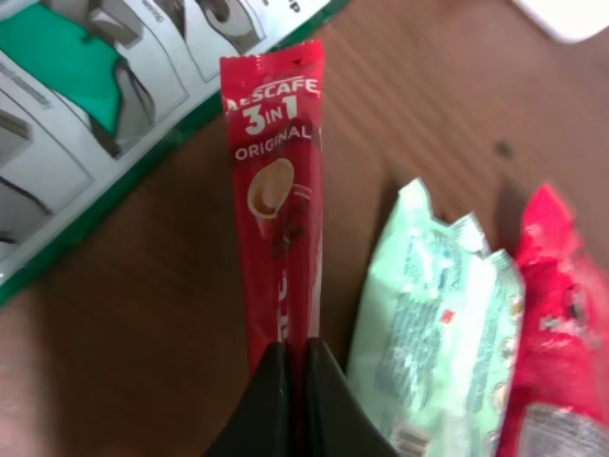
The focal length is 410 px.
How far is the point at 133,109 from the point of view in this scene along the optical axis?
124 mm

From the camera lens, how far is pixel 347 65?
0.198m

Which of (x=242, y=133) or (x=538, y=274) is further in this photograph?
(x=538, y=274)

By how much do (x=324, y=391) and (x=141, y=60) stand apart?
114 millimetres

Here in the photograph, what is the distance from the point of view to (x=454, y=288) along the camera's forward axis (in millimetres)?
163

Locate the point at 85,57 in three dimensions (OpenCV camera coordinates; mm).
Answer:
(-65, -51, 119)

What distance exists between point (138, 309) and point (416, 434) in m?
0.103

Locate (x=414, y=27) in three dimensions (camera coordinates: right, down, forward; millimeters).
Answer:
(62, -114, 234)

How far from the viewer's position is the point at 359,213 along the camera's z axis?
0.591 ft

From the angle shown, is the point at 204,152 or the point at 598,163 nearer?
the point at 204,152

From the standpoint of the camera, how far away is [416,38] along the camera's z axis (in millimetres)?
232

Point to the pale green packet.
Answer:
(432, 319)

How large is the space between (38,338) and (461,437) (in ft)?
0.477

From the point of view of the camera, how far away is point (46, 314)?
114mm

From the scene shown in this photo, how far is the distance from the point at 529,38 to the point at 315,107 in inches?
10.59

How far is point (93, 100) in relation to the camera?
0.118 meters

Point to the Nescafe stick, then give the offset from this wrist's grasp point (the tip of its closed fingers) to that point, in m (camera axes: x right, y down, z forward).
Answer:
(281, 191), offset (-0.002, -0.044, 0.009)

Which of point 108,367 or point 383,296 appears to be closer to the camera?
point 108,367

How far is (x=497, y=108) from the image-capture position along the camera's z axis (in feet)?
0.848
